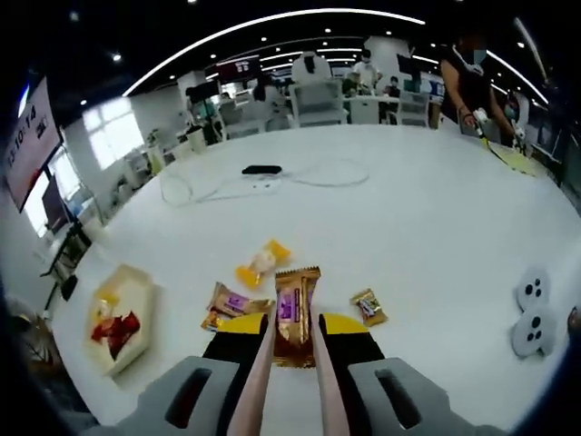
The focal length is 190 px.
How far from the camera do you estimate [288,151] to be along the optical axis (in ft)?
1.95

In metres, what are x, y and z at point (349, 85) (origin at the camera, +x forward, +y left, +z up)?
(2.259, -0.850, 2.116)

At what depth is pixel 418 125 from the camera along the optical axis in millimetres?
1947

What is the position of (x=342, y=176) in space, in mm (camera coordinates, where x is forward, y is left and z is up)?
(408, -108, 108)

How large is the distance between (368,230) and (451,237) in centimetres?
14.4

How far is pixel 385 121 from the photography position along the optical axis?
2269 millimetres

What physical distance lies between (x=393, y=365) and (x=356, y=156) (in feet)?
1.69

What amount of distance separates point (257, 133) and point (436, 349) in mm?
2048

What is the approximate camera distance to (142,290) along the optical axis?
0.772 ft

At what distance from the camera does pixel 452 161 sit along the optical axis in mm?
417

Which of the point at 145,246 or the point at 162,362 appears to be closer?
the point at 162,362

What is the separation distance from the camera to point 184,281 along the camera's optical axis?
252 millimetres

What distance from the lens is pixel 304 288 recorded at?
0.450 feet

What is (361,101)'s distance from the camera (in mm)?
2011

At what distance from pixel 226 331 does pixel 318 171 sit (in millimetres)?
418

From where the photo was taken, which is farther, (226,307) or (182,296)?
(182,296)

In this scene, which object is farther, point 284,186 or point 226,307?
point 284,186

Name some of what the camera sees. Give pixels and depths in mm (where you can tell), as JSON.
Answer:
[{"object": "round white worktop", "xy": [436, 237], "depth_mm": 234}, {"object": "cream hexagonal tray", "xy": [135, 313]}, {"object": "brown-and-purple wrapped snack bar", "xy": [292, 304], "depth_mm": 125}]
